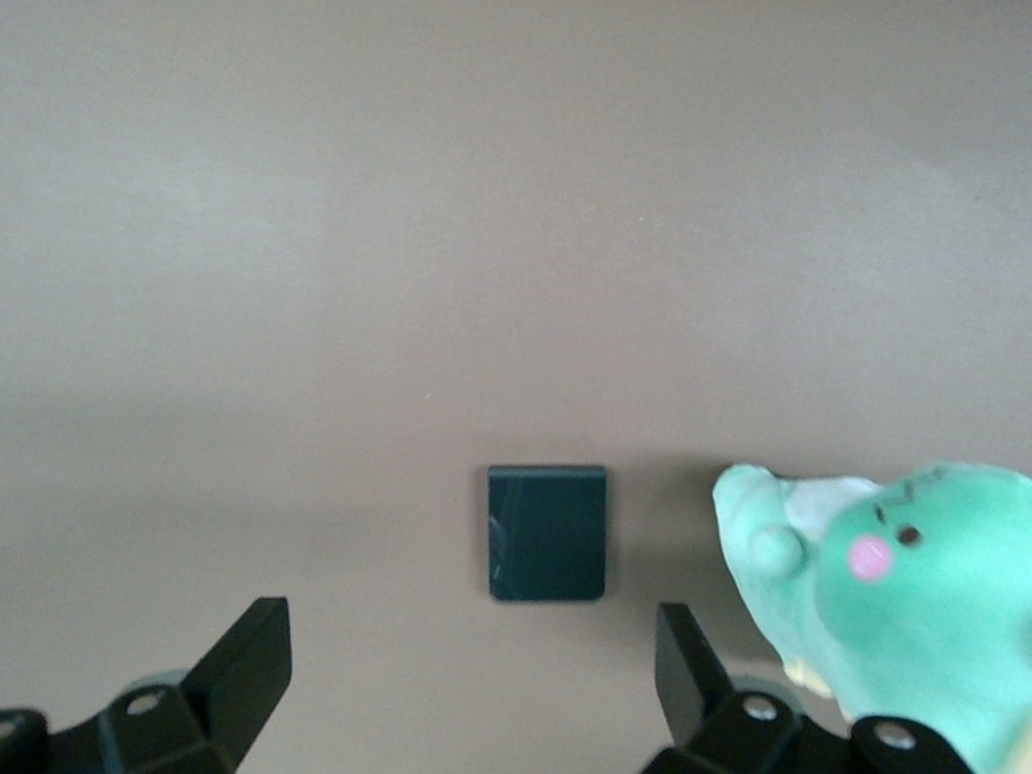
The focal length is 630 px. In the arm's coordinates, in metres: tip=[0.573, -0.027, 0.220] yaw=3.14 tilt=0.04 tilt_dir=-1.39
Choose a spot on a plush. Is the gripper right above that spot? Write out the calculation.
Plush: at (887, 592)
Going straight down, the gripper lands at: (501, 457)
Error right in the image ~ 0.152 m
Error up in the image ~ -0.026 m
Image right, in the arm's axes = (cos(yaw), sin(yaw)) = (cos(3.14), sin(3.14)) = (-1.000, 0.002)
Image up, in the arm's axes = (-sin(yaw), cos(yaw)) = (-0.002, -1.000)
Move = error right * image right + error up * image up = 0.152 * (-1.000, 0.002) + (-0.026) * (-0.002, -1.000) = (-0.152, 0.026) m
Target = tip + move = (0.573, -0.027) + (-0.152, 0.026) = (0.421, -0.001) m
Length of the move = sqrt((-0.152)**2 + 0.026**2) = 0.154 m
Lined up (within 0.02 m)? 0.154 >= 0.02, so no
